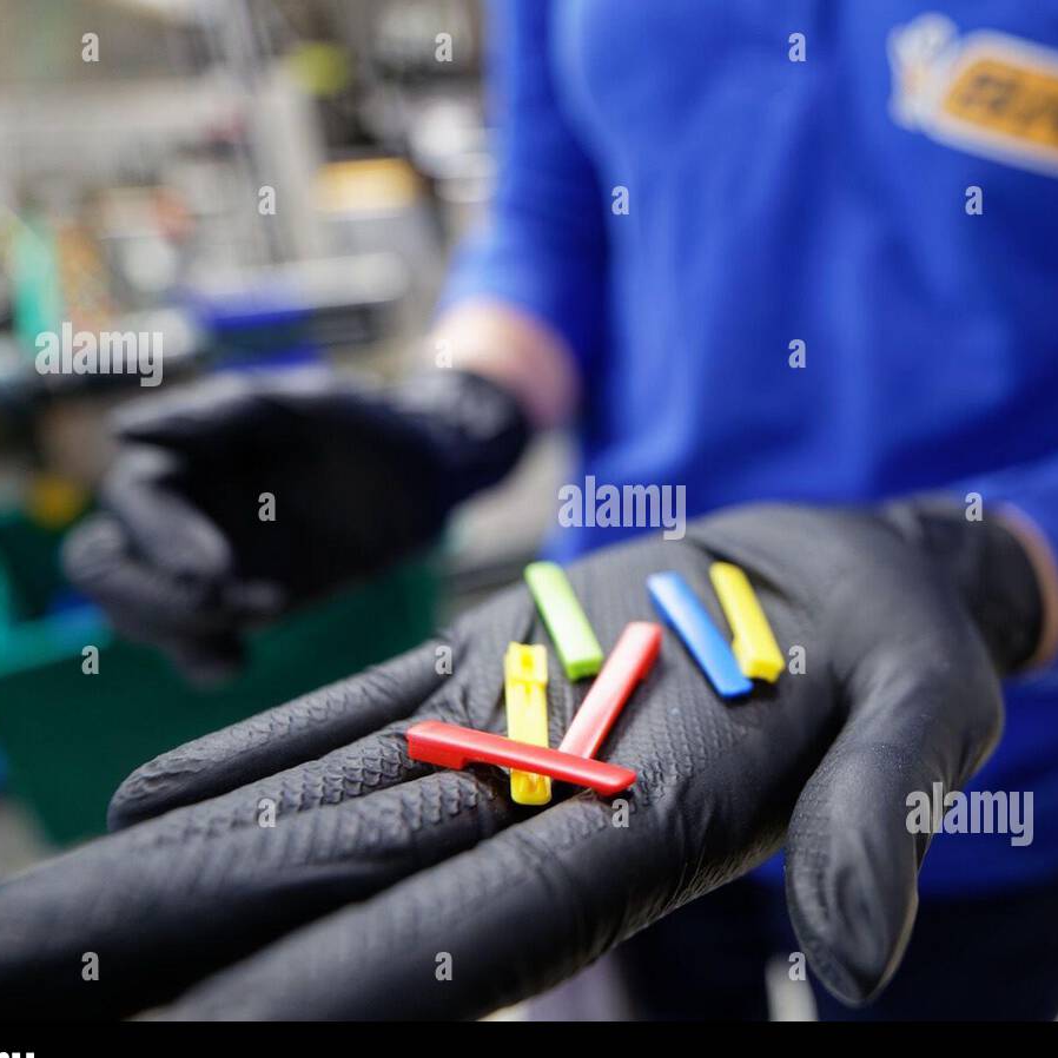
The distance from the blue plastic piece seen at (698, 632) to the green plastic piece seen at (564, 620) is 0.028m.
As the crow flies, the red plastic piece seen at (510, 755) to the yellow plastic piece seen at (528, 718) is 0.016m.
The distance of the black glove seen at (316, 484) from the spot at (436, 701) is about 0.178m.
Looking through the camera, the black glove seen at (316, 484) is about 0.355m away.
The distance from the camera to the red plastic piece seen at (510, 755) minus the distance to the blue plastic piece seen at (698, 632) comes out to -0.035m.
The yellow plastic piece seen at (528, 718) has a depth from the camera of 0.198m.
